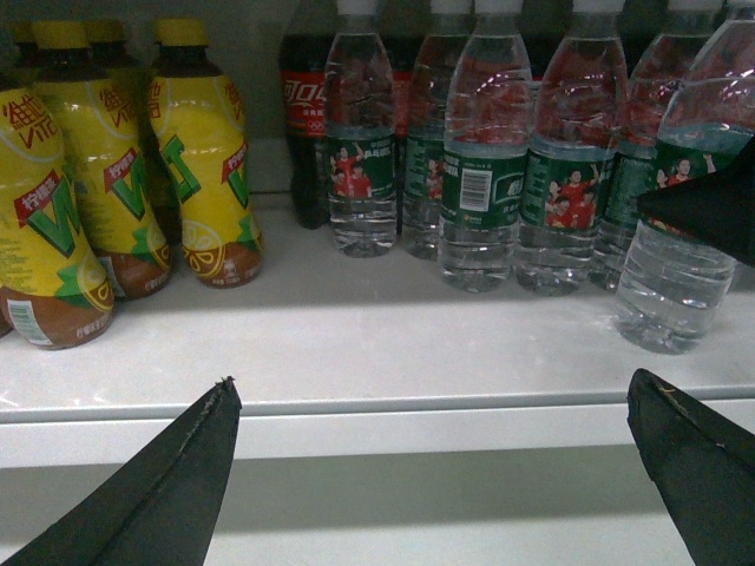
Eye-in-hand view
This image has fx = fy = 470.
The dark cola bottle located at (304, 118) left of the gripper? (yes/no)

yes

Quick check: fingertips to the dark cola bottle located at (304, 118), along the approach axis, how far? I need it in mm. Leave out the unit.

396

